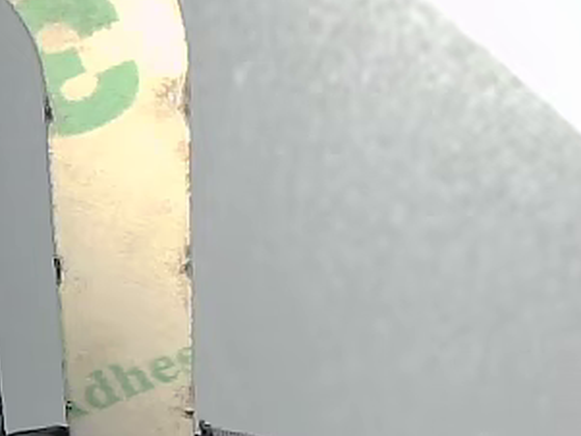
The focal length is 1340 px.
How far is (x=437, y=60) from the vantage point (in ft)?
0.74

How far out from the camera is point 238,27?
0.22m

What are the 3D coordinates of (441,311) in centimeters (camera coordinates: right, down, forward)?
(2.8, 1.7, 24.6)

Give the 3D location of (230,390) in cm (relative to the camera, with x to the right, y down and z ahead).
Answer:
(-1.1, 3.2, 24.6)

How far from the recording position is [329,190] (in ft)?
0.77

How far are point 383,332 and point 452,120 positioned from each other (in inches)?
1.67

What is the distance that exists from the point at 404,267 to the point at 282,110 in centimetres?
3.8

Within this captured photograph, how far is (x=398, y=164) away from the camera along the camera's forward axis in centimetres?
23.3

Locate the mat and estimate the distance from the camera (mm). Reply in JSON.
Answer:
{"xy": [437, 301], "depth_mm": 245}

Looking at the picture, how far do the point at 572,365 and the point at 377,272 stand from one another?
4.6 cm

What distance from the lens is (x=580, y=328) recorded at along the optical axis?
25.1 cm

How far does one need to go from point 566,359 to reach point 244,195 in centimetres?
7.3

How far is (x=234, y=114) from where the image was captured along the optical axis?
0.23m

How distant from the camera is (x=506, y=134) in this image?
0.23 metres

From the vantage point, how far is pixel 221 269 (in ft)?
0.77
